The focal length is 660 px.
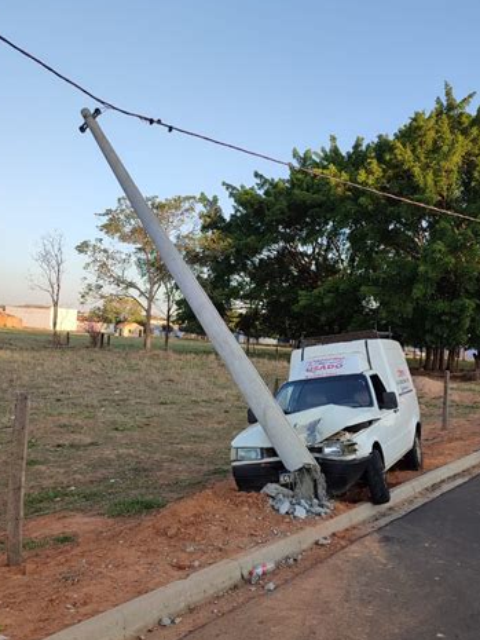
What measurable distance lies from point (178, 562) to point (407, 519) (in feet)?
10.00

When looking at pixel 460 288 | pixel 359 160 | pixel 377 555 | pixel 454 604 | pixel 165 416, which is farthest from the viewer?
pixel 359 160

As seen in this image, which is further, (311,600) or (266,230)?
(266,230)

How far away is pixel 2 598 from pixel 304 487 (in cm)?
340

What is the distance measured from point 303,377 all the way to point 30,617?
227 inches

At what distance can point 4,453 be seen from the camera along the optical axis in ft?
36.8

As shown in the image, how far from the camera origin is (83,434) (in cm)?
1349

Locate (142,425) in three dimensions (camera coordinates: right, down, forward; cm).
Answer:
(-217, 235, 1475)

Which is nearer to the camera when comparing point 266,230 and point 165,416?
point 165,416

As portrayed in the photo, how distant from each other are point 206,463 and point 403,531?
182 inches

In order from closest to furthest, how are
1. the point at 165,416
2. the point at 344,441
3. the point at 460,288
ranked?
the point at 344,441
the point at 165,416
the point at 460,288

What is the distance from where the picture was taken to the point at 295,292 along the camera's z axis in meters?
39.8

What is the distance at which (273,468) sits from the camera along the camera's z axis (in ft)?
24.7

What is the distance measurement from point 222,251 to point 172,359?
8609mm

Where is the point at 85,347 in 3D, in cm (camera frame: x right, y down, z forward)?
(-1030, 183, 4449)

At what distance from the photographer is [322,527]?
6635mm

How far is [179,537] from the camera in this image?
242 inches

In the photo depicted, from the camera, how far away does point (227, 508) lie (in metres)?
6.91

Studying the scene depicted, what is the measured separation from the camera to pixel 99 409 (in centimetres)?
1706

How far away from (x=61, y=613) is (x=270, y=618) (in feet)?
4.69

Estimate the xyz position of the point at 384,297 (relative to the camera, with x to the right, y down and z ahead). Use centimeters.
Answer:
(670, -102, 3025)

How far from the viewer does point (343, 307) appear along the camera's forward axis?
34.6 metres

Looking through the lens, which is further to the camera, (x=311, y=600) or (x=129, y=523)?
(x=129, y=523)
